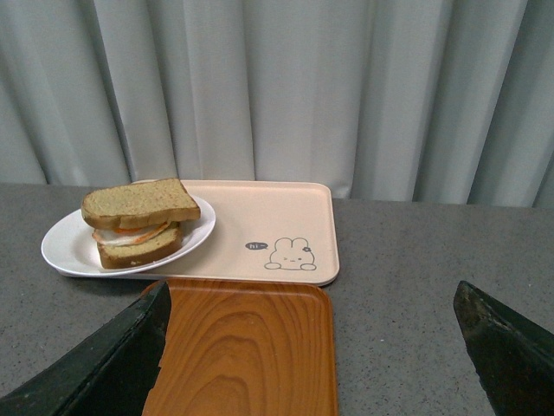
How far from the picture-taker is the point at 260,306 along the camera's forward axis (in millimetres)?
400

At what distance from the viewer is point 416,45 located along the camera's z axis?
19.58 inches

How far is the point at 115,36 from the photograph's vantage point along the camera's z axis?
20.08 inches

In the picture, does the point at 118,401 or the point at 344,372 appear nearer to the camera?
the point at 118,401

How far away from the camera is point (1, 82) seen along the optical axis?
58.3 centimetres

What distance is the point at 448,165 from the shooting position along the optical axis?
59.5 cm

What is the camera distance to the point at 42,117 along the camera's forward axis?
61.2cm

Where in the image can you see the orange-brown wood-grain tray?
[238, 347]

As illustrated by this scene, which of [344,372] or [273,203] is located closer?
[344,372]

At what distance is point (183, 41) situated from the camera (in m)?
0.530

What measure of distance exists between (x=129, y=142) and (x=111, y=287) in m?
0.280

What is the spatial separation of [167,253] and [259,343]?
6.83 inches

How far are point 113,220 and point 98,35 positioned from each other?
1.049 feet

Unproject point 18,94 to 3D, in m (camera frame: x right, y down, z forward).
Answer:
(-0.459, -0.209, 0.605)

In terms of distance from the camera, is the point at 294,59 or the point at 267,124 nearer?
the point at 294,59

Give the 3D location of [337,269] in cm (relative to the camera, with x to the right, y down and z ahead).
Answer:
(7.7, 7.4, 44.5)

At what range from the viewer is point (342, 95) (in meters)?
0.544

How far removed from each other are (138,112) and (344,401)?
519mm
